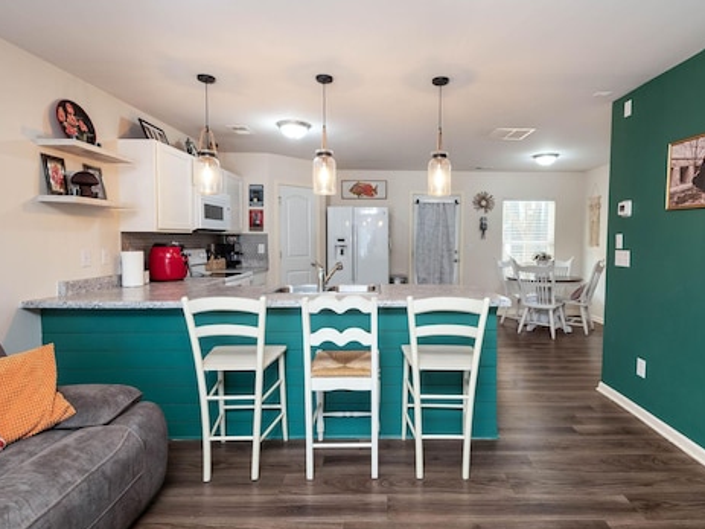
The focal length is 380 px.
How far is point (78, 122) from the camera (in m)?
2.541
